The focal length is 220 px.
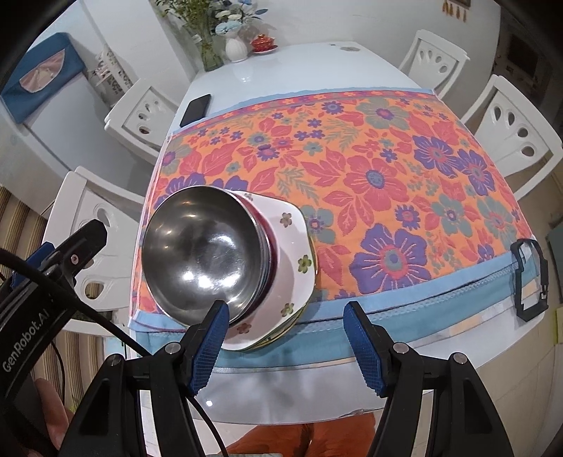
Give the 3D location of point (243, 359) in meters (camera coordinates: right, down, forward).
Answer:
(-0.050, 0.138, 0.243)

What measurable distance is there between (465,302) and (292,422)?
0.282 m

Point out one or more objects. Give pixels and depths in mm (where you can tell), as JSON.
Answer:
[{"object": "plates", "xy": [292, 246], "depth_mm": 242}, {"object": "black clip", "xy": [527, 277]}, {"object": "steel bowl", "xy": [200, 253], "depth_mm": 181}]

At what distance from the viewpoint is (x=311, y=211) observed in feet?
0.993

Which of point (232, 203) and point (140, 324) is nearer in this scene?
point (232, 203)

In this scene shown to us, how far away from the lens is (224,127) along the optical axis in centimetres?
42.3

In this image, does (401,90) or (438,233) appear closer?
(438,233)

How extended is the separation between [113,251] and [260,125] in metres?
0.429

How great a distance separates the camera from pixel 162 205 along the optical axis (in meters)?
0.168

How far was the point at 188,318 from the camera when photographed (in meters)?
0.166

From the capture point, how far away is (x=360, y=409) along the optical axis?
0.667ft

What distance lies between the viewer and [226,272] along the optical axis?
0.179 m

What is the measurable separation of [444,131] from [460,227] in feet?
0.835

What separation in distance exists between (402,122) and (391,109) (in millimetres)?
54

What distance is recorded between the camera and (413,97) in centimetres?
38.2

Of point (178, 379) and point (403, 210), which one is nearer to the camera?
point (178, 379)

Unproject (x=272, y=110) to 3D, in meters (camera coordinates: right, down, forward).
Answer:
(-0.026, -0.314, 0.418)

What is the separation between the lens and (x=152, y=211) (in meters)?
0.357
